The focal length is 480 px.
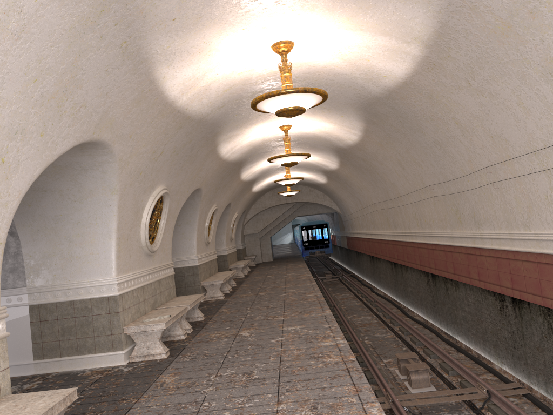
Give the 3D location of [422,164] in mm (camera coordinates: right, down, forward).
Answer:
(2812, -826, 9217)

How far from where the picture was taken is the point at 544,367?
6.37 m

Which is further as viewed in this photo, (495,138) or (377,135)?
(377,135)

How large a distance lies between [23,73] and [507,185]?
578 centimetres

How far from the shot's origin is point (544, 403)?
20.5 feet

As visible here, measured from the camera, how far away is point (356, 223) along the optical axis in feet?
70.2

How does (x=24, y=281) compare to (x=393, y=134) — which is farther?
(x=393, y=134)

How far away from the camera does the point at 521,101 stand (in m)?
5.13

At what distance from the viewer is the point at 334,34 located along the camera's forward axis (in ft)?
19.5

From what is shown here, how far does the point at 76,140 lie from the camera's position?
16.1 ft

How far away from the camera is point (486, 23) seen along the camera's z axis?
179 inches

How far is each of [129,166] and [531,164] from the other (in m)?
5.11

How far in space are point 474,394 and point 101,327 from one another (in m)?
5.28

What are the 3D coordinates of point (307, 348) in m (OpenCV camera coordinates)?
(0.41, 1.90, 6.46)

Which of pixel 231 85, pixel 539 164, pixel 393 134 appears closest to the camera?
pixel 539 164

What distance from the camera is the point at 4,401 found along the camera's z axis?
3.84 metres

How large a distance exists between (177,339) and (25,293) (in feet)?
8.11

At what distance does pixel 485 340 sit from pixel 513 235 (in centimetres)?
264

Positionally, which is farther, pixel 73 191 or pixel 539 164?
pixel 73 191

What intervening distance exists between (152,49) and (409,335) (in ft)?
27.6

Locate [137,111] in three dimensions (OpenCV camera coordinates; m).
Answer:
(-1.68, -1.16, 5.78)

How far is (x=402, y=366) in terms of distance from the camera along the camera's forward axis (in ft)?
27.3

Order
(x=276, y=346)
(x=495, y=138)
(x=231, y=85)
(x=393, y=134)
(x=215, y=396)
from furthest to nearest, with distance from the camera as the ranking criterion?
1. (x=393, y=134)
2. (x=231, y=85)
3. (x=276, y=346)
4. (x=495, y=138)
5. (x=215, y=396)
